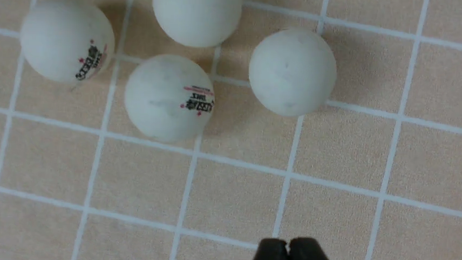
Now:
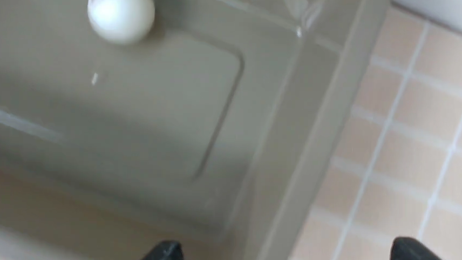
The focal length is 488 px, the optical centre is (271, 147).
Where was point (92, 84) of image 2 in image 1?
out of view
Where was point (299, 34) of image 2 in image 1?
out of view
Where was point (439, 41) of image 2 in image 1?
out of view
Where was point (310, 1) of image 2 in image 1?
out of view
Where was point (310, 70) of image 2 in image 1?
out of view
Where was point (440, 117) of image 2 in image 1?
out of view
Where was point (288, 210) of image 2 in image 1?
out of view
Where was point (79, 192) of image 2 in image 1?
out of view
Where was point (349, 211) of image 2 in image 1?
out of view
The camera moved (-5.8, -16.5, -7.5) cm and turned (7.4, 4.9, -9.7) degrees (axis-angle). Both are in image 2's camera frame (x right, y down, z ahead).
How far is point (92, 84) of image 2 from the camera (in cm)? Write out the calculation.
In image 1: out of view, so can't triangulate
Estimated depth ≈ 32.6 cm
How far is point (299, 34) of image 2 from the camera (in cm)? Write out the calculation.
In image 1: out of view, so can't triangulate
Estimated depth ≈ 33.6 cm
